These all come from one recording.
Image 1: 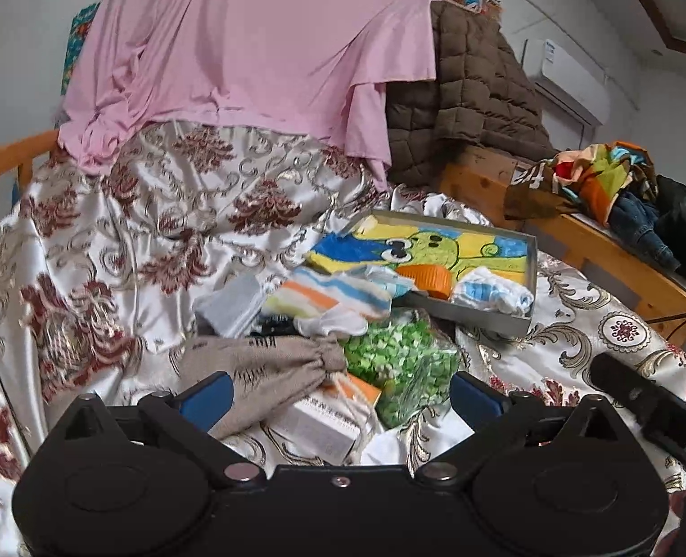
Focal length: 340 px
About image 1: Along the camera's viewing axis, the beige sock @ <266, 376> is 26.0 centimeters out.
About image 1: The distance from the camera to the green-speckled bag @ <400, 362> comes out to 33.7 centimeters.
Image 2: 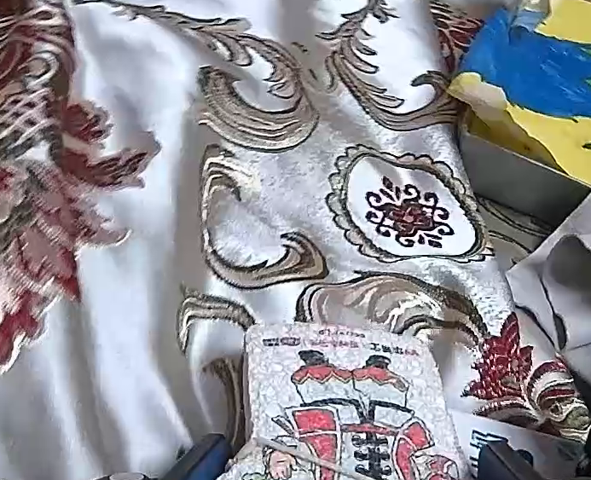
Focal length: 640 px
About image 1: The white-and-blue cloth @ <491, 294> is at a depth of 41.9 centimeters.
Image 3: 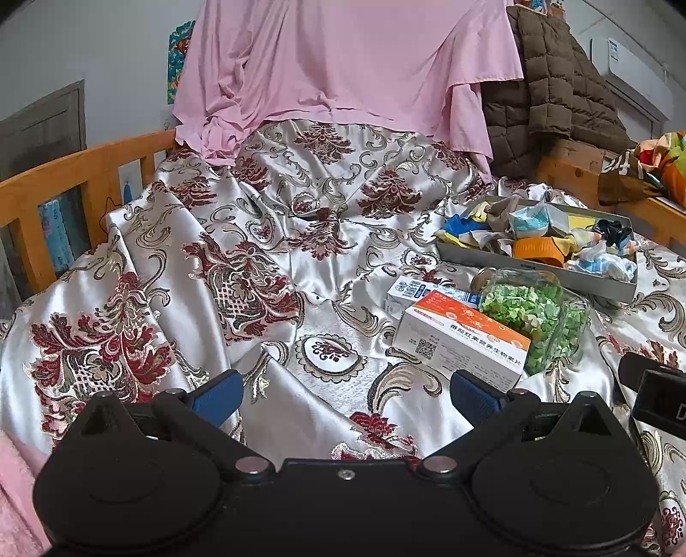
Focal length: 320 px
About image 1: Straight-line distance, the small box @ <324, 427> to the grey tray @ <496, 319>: 27.4 centimeters.
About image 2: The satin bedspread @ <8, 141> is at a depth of 16.7 centimeters.
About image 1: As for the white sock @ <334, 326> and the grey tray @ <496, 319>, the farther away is the grey tray.
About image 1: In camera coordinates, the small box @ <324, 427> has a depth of 25.5 centimeters.
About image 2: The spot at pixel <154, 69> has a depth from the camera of 26.7 centimeters.
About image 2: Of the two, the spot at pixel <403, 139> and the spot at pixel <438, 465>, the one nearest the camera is the spot at pixel <438, 465>.
